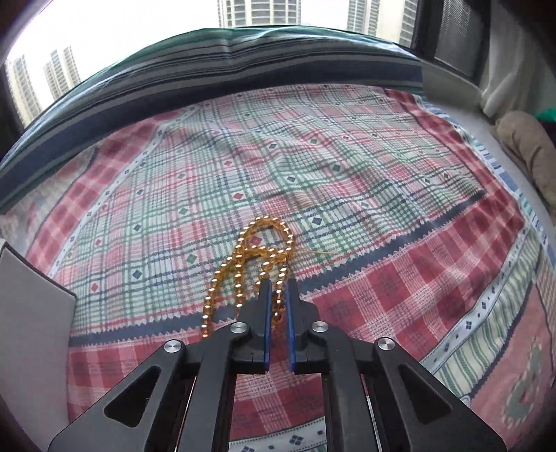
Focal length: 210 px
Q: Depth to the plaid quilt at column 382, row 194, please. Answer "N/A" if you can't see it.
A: Maybe 191 mm.
